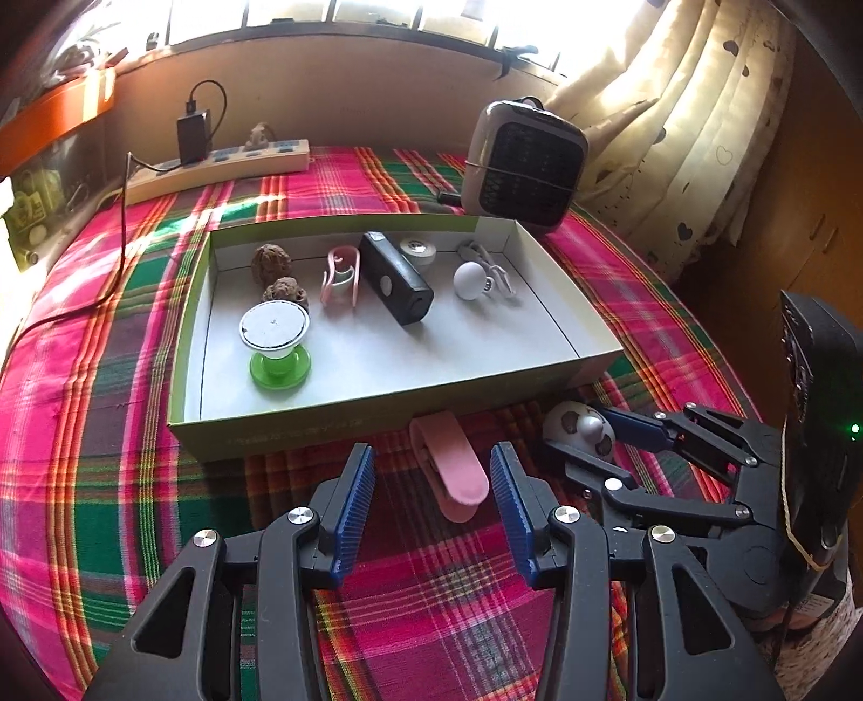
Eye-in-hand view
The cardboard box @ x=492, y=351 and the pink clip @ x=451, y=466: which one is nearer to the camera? The pink clip is the nearer one.
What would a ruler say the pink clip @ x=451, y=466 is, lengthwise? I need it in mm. I'd guess 47 mm.
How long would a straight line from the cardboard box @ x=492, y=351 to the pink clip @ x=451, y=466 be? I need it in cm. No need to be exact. About 9 cm apart.
